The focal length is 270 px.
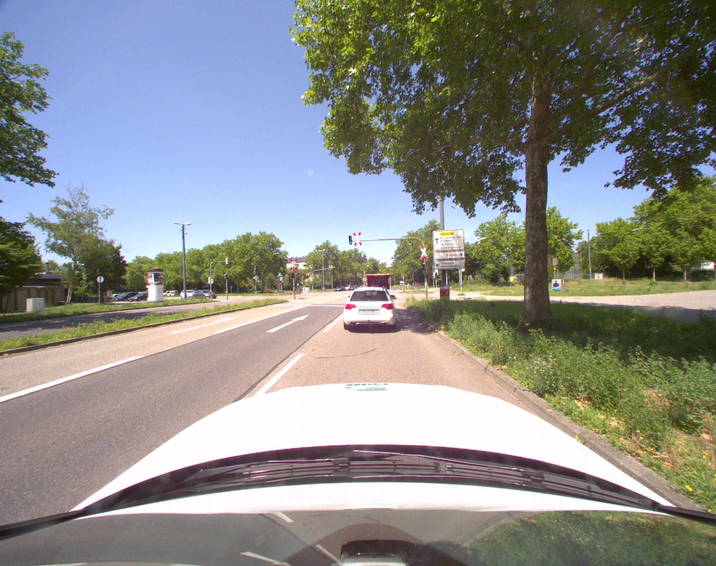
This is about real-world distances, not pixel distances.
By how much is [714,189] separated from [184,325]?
222 ft

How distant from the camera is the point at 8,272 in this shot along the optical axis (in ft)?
73.9

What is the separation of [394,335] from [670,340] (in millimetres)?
5853

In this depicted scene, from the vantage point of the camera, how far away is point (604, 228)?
159ft

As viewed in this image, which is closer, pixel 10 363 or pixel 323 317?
pixel 10 363

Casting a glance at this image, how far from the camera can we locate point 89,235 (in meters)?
29.5

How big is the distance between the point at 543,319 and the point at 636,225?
6252 centimetres

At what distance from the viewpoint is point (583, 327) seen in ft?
22.8

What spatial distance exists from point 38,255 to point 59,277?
59.4 ft

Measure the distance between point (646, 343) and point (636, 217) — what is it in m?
63.5

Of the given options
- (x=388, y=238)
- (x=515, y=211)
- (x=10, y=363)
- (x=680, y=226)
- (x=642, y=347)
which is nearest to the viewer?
(x=642, y=347)

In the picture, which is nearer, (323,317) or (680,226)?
(323,317)

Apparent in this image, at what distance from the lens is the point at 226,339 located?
779cm

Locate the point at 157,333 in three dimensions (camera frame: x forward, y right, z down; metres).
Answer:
(9.05, -6.94, 1.72)

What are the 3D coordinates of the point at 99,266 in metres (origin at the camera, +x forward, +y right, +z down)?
(32.03, -31.46, -1.80)

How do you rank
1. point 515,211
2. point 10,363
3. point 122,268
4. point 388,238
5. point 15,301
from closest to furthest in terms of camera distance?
point 10,363 < point 515,211 < point 388,238 < point 15,301 < point 122,268

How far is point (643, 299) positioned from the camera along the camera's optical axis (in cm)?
1567

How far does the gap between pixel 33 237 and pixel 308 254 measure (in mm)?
65604

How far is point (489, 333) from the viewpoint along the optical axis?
19.4 ft

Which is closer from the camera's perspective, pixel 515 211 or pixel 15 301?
pixel 515 211

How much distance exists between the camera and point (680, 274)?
178 ft

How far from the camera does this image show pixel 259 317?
12857mm

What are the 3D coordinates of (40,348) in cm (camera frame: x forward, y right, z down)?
(698, -840, 174)
